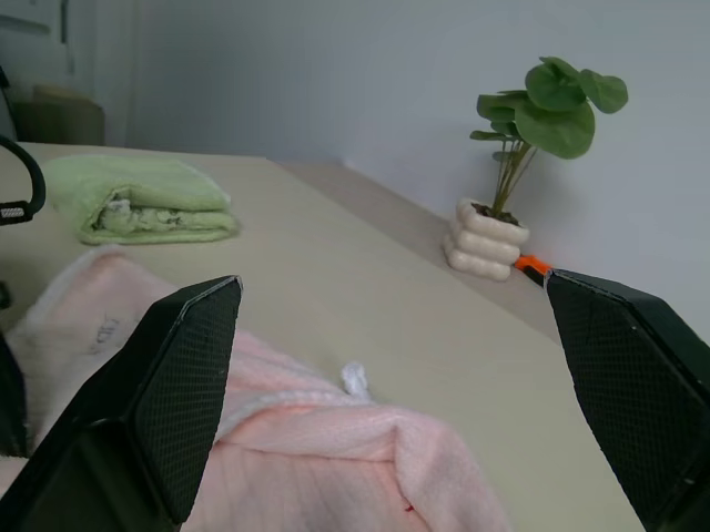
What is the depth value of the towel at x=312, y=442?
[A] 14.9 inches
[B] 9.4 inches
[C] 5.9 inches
[B] 9.4 inches
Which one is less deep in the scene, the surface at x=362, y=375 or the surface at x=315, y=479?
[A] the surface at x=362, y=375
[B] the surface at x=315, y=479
[B] the surface at x=315, y=479
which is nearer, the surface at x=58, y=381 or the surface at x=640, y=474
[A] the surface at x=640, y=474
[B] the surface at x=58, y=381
[A] the surface at x=640, y=474
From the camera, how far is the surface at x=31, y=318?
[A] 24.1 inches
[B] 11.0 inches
[B] 11.0 inches
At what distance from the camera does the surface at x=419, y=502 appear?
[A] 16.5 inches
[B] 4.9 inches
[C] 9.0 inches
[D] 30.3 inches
[C] 9.0 inches
